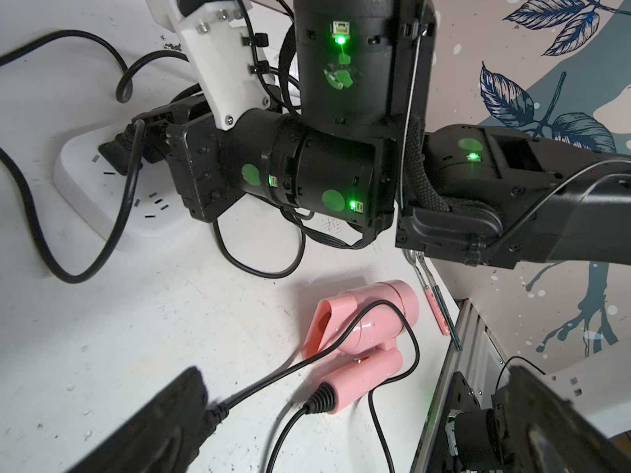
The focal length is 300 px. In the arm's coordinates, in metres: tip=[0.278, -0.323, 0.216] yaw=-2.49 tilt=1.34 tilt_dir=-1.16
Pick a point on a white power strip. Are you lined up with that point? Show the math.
White power strip: pixel (89, 183)
Where the gripper would land if lowered straight down: (133, 454)
Error right in the image ≈ -0.106 m
Error up in the image ≈ 0.139 m
Image right, in the arm's axes = (cos(yaw), sin(yaw)) = (cos(-2.49), sin(-2.49)) = (-0.795, -0.606)
Image up, in the arm's axes = (-sin(yaw), cos(yaw)) = (0.606, -0.795)
Move = error right × image right + error up × image up = -0.106 × (-0.795, -0.606) + 0.139 × (0.606, -0.795) = (0.169, -0.046) m
Goal = tip + move = (0.278, -0.323) + (0.169, -0.046) = (0.447, -0.369) m
Distance to move = √(0.169² + (-0.046)²) = 0.175 m
Lined up (within 0.02 m)? 0.175 ≥ 0.02, so no
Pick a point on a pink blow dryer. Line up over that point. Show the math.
Pink blow dryer: pixel (371, 341)
Where the gripper would land if lowered straight down: (133, 454)
Error right in the image ≈ 0.183 m
Error up in the image ≈ 0.108 m
Image right, in the arm's axes = (cos(yaw), sin(yaw)) = (cos(-2.49), sin(-2.49)) = (-0.795, -0.606)
Image up, in the arm's axes = (-sin(yaw), cos(yaw)) = (0.606, -0.795)
Move = error right × image right + error up × image up = 0.183 × (-0.795, -0.606) + 0.108 × (0.606, -0.795) = (-0.080, -0.197) m
Goal = tip + move = (0.278, -0.323) + (-0.080, -0.197) = (0.198, -0.520) m
Distance to move = √((-0.080)² + (-0.197)²) = 0.213 m
Lined up before the move (within 0.02 m)? 0.213 ≥ 0.02, so no
